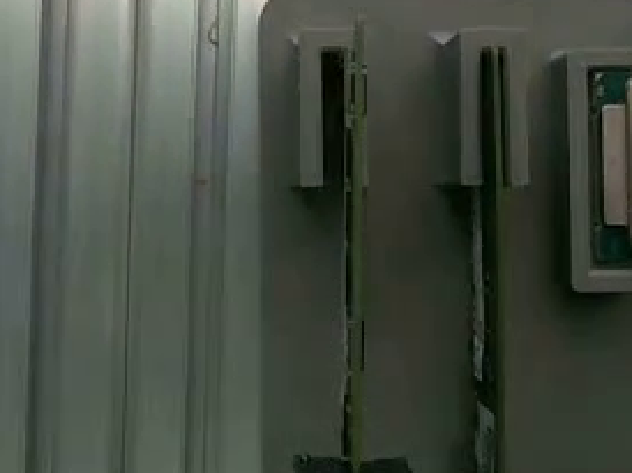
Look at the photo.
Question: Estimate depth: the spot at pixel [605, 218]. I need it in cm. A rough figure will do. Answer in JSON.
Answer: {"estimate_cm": 22}

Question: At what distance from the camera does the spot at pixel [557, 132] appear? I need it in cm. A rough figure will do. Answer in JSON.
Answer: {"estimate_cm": 22}

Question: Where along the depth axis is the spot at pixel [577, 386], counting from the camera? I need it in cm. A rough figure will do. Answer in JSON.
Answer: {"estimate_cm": 23}

